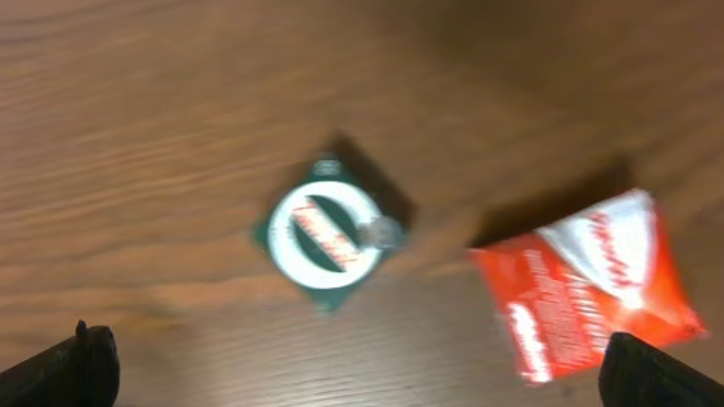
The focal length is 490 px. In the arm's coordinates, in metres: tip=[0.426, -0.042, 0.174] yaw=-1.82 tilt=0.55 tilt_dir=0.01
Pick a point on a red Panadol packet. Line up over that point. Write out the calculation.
Red Panadol packet: pixel (582, 276)
Going straight down, the gripper lands at: (411, 284)
Offset right in the image ≈ 0.081 m
Offset up in the image ≈ 0.008 m
Image right, in the arm's axes = (cos(yaw), sin(yaw)) = (cos(-1.82), sin(-1.82)) = (-0.247, -0.969)
Image up, in the arm's axes = (-sin(yaw), cos(yaw)) = (0.969, -0.247)
Move = offset right * image right + offset up * image up = 0.081 * (-0.247, -0.969) + 0.008 * (0.969, -0.247) = (-0.012, -0.080) m
Target = tip + move = (0.426, -0.042) + (-0.012, -0.080) = (0.414, -0.122) m
Distance to move = sqrt((-0.012)^2 + (-0.080)^2) = 0.081 m
Lined up before the move (within 0.02 m)? 0.081 >= 0.02, so no
